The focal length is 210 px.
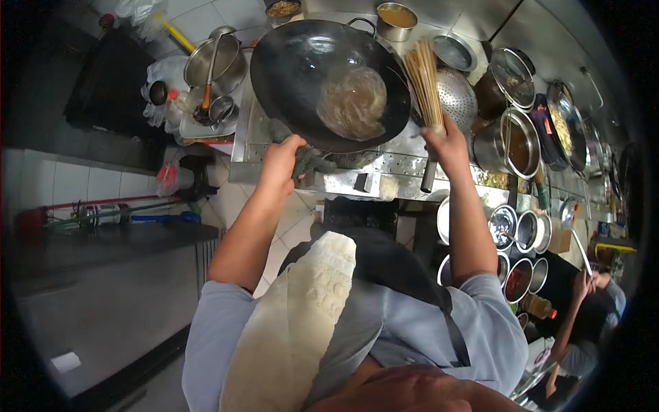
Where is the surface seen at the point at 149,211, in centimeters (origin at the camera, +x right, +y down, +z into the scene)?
(-140.6, 12.8, 130.5)

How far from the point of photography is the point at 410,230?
4.372ft

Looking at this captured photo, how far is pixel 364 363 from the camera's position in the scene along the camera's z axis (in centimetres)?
14.6

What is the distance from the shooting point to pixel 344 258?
23.7 cm

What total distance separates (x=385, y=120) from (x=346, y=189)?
9.44 inches

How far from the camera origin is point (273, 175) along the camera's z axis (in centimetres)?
33.2

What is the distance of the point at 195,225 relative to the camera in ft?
5.080

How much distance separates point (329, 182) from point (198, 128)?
0.640 meters

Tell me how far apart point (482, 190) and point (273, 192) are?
74.7cm

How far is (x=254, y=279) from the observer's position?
0.342 meters

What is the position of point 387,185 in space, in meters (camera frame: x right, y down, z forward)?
(0.215, -0.032, 0.656)

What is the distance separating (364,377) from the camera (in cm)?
12.9

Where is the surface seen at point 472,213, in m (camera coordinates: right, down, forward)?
(0.274, 0.033, 0.307)

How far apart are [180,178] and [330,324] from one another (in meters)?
1.540

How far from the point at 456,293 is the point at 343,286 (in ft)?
0.536

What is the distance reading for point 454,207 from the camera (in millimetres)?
347

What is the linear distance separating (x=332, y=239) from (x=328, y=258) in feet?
0.087

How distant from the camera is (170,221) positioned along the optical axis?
145.9cm
